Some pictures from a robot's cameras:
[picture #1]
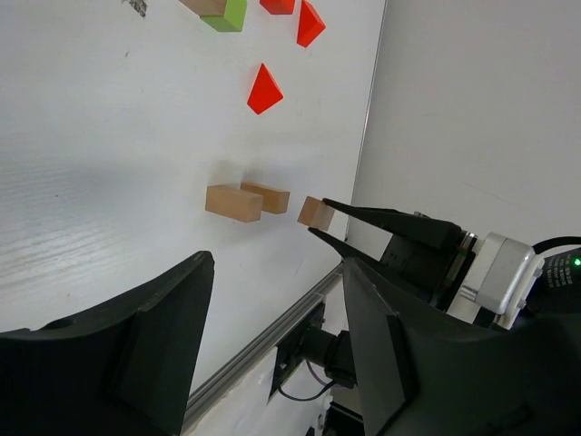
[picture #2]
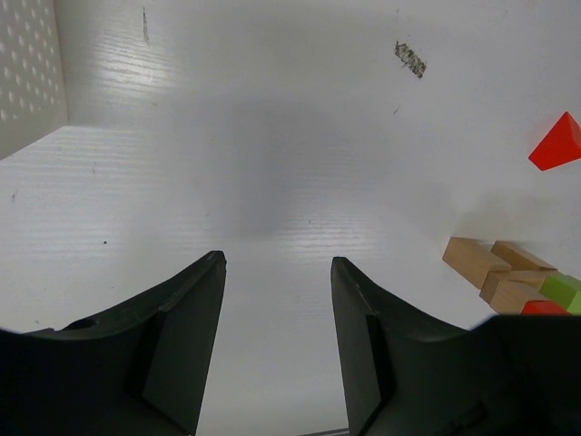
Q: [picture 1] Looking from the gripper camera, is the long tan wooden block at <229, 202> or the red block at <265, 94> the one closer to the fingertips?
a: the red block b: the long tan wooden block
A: b: the long tan wooden block
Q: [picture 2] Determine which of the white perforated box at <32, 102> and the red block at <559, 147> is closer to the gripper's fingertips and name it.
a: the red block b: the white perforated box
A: b: the white perforated box
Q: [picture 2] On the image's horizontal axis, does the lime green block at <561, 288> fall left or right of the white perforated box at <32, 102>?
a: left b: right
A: b: right
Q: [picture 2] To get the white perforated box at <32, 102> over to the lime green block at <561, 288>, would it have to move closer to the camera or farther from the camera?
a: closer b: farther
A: b: farther
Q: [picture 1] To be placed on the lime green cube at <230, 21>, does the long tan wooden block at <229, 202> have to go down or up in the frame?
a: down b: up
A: b: up
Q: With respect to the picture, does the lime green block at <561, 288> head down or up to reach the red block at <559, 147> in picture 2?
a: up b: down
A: a: up
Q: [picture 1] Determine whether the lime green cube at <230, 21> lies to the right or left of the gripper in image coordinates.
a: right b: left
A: b: left
